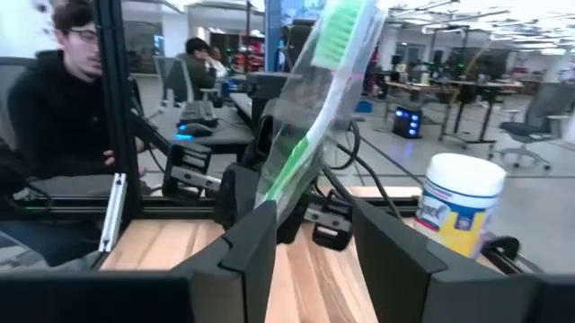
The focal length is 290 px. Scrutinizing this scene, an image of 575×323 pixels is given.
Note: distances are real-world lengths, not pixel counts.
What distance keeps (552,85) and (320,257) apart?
470.1cm

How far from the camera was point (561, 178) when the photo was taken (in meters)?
3.581

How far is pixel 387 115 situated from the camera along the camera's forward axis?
18.301ft

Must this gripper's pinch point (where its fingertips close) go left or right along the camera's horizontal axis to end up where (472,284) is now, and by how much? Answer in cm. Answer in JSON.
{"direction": "right", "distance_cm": 2.0}

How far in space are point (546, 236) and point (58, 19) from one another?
335.3cm

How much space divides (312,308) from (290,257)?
4.69 inches

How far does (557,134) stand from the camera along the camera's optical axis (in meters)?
3.704

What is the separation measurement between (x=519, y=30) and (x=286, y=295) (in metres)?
5.865

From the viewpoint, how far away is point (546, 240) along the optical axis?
7.520 ft

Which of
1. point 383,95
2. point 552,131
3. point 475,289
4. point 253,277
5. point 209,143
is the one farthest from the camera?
point 383,95

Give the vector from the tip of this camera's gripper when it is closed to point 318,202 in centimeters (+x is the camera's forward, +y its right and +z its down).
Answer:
(16.1, 1.8, 1.9)

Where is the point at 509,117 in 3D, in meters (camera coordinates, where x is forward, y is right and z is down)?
(4.547, 3.502, -0.711)

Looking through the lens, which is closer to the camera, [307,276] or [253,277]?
[253,277]

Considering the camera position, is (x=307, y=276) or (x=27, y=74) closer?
(x=307, y=276)

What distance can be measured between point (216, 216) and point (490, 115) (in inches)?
225.60

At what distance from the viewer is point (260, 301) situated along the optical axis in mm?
78

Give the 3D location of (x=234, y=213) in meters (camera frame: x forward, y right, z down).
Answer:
(0.240, -0.044, 0.042)

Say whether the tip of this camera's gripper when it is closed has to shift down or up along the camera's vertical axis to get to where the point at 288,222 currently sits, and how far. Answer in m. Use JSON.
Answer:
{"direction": "down", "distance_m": 0.034}

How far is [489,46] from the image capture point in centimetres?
469.9

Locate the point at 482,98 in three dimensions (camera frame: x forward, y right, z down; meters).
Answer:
(4.745, 3.194, -1.051)

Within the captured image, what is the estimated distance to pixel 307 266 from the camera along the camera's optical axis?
52.4cm

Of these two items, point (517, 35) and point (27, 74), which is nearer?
point (27, 74)

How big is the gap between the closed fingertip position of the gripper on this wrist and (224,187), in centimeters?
15.4

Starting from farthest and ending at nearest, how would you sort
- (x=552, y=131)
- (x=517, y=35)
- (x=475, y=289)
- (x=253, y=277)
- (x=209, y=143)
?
(x=517, y=35) > (x=552, y=131) > (x=209, y=143) > (x=253, y=277) > (x=475, y=289)

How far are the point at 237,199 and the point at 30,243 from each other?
1177 mm

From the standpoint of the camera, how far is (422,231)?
0.488 metres

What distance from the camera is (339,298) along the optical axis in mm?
461
